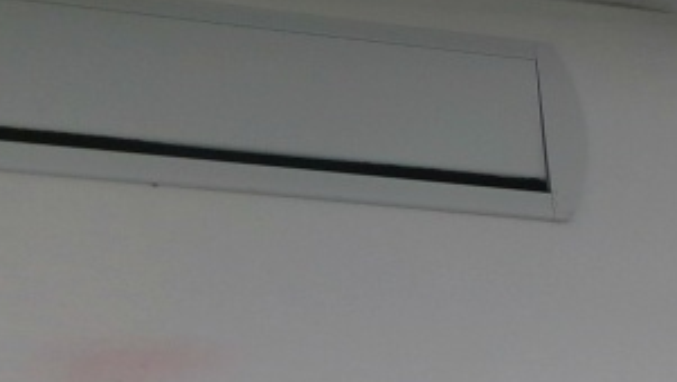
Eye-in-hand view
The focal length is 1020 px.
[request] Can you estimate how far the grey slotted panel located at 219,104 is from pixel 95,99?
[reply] About 5.6cm, straight-line.
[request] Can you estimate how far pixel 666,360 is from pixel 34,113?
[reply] About 30.0cm, straight-line.
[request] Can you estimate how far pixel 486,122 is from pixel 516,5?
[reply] About 9.3cm, straight-line.
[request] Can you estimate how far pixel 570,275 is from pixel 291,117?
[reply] About 15.1cm, straight-line.
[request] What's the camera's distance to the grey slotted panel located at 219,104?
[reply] Around 49.0cm.
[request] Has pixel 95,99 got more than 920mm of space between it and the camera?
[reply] no
